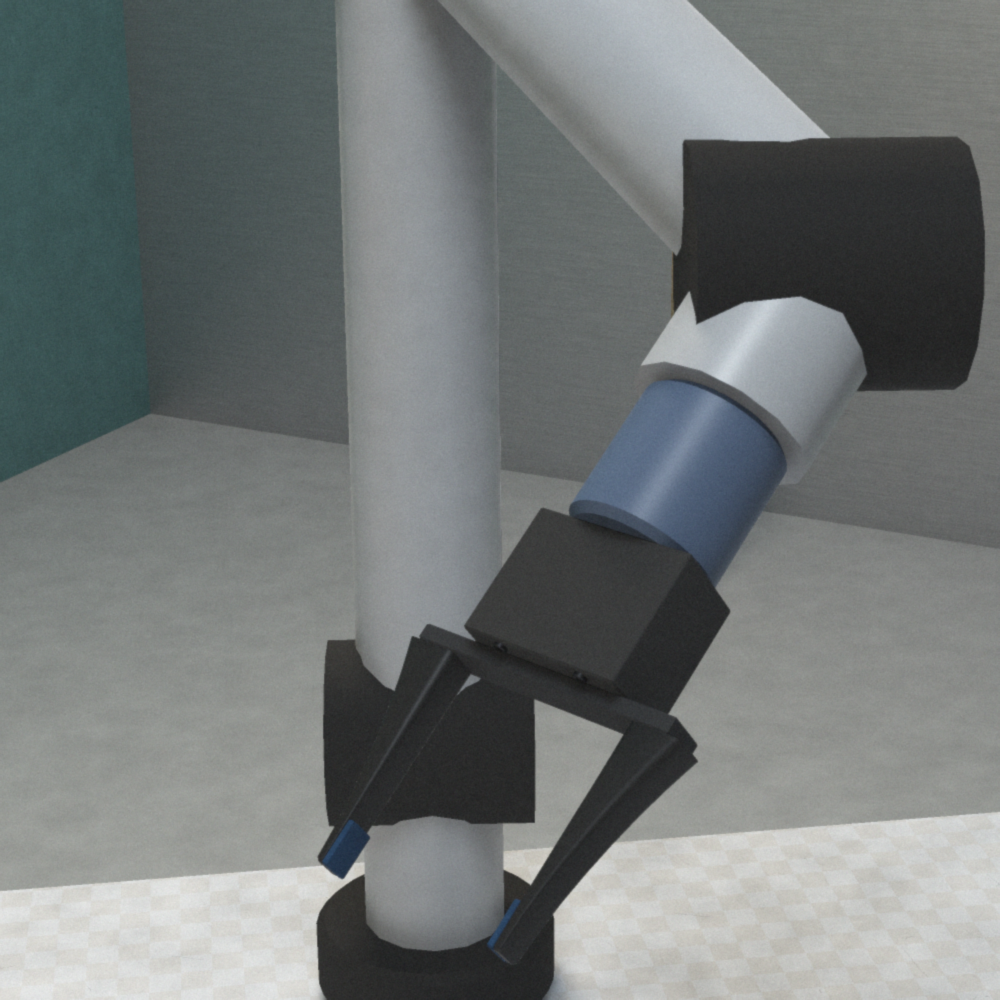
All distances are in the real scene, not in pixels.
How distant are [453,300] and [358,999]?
32.8cm

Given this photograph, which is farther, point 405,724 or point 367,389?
point 367,389

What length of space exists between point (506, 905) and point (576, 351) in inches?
101.83

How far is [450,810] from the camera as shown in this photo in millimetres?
972

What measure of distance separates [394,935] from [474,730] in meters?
0.117

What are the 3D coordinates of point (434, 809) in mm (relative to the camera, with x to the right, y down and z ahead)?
(-29, 139, 971)

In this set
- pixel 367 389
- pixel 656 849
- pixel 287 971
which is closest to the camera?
pixel 367 389

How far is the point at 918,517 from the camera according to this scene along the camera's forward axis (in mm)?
3394

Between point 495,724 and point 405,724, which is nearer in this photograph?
point 405,724

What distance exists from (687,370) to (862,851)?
525mm

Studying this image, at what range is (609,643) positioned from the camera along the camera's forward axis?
66.9cm

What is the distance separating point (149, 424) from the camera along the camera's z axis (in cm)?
398.1

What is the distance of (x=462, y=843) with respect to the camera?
986 millimetres

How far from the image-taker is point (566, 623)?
0.681 meters

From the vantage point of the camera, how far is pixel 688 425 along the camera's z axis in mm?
695

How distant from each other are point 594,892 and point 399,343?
1.146 feet

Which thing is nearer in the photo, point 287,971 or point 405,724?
point 405,724

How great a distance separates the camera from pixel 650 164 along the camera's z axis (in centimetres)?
75.6

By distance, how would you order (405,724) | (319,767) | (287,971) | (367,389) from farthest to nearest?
(319,767), (287,971), (367,389), (405,724)

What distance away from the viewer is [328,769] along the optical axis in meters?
0.958

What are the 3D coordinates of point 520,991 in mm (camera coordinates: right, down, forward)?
(9, 227, 1000)

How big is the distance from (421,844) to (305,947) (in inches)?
4.90

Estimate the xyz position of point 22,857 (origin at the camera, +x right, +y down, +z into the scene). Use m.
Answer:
(-0.543, 0.407, 2.467)
